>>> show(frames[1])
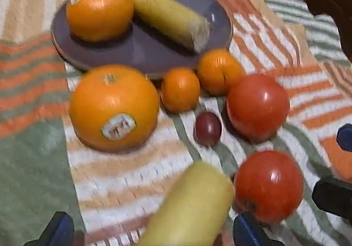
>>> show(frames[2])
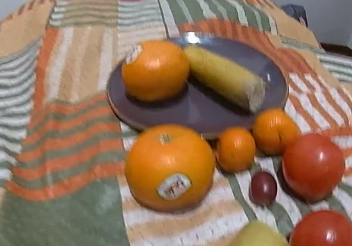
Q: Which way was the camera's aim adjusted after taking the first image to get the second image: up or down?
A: up
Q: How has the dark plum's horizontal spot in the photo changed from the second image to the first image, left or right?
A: left
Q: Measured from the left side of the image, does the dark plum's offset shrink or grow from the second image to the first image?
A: shrink
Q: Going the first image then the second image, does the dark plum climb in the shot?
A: no
